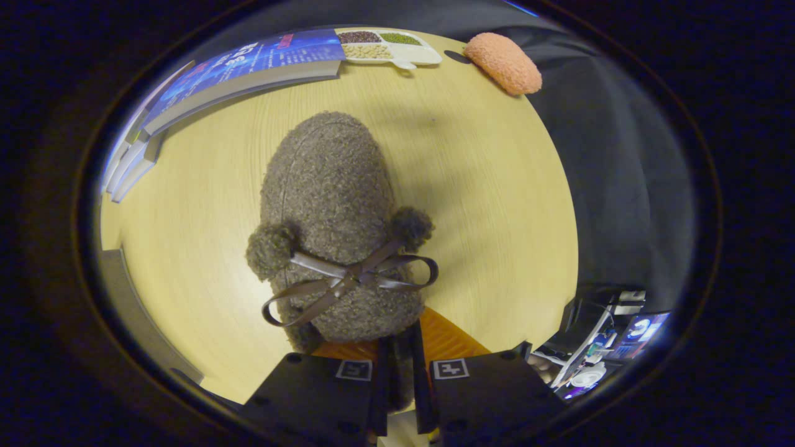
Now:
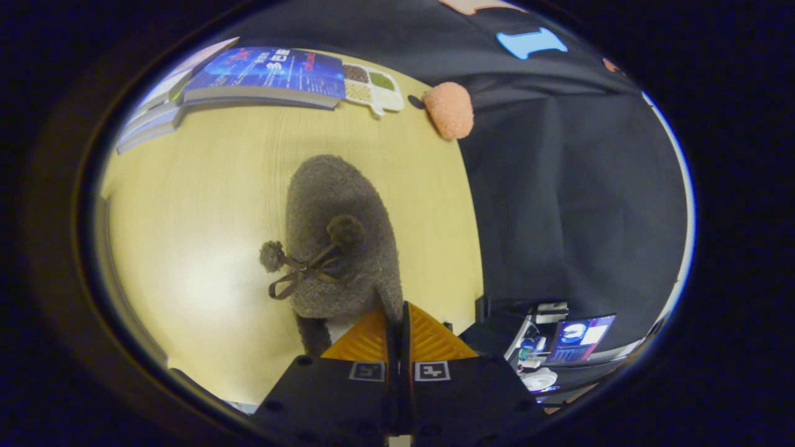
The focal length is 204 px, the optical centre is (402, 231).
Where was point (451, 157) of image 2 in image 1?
[528, 117]
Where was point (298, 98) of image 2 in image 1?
[274, 79]
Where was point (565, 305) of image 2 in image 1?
[643, 295]
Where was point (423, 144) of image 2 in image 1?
[487, 102]
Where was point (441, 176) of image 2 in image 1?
[522, 142]
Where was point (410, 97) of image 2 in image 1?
[447, 51]
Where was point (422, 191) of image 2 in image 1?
[503, 167]
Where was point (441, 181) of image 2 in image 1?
[524, 150]
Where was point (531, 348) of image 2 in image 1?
[601, 345]
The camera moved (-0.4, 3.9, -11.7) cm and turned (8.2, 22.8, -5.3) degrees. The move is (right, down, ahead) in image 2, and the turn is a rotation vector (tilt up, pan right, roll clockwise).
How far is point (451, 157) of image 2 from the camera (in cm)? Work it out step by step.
In image 1: (528, 117)
Lens distortion: too large to triangulate
Depth ≈ 47.3 cm
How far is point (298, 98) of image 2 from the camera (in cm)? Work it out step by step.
In image 1: (274, 79)
Lens distortion: too large to triangulate
Depth ≈ 20.1 cm
